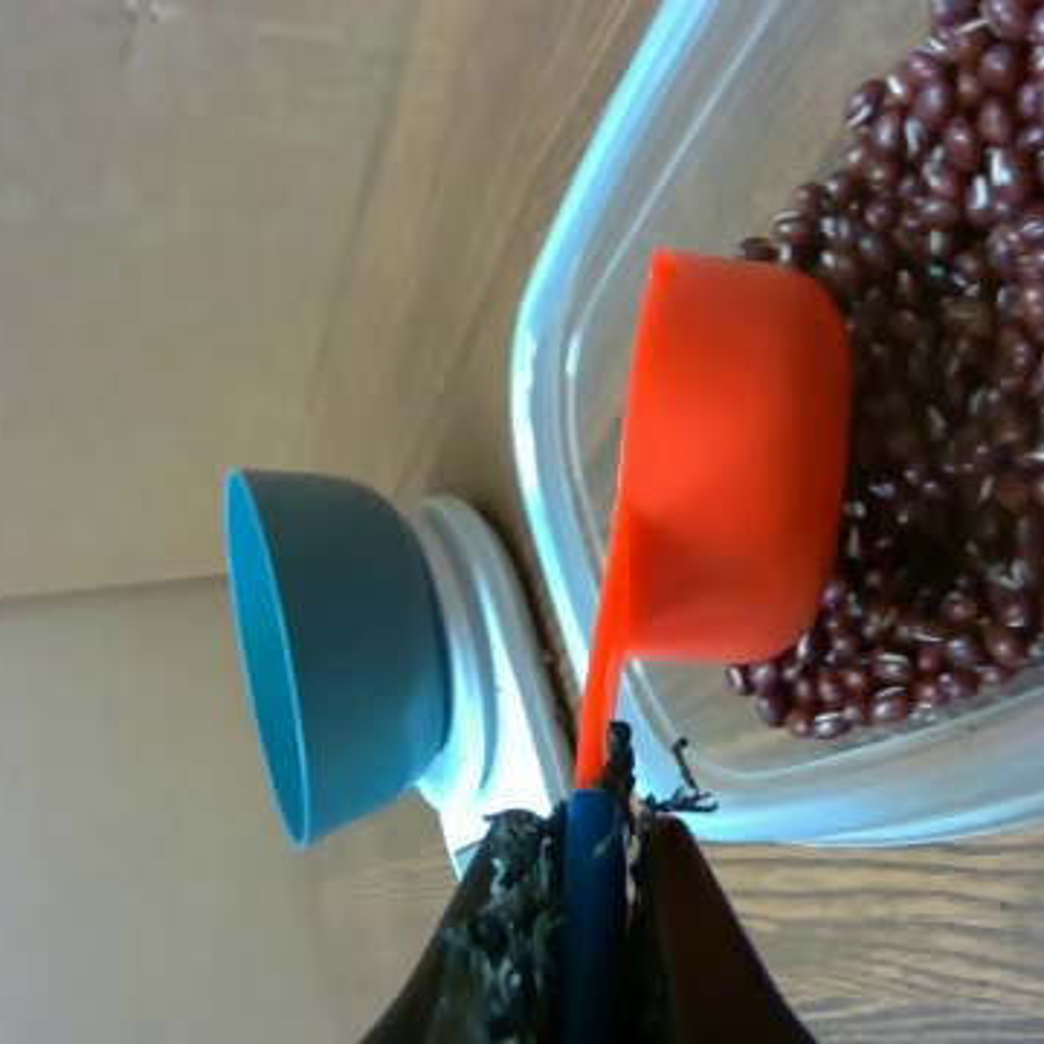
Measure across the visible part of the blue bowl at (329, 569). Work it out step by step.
True size: about 13.6 cm
Edges: (313, 477), (370, 809)
Apparent size = sqrt((370 - 313)^2 + (809 - 477)^2) = 337 px
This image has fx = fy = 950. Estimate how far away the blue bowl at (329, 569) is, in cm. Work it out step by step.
Depth = focal length * true size / apparent size = 950 * 13.6 / 337 = 38.3 cm
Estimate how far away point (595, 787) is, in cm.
8.7
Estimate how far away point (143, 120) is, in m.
0.48
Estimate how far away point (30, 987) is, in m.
0.96
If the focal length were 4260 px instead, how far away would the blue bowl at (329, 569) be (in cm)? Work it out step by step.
Depth = focal length * true size / apparent size = 4260 * 13.6 / 337 = 171.9 cm
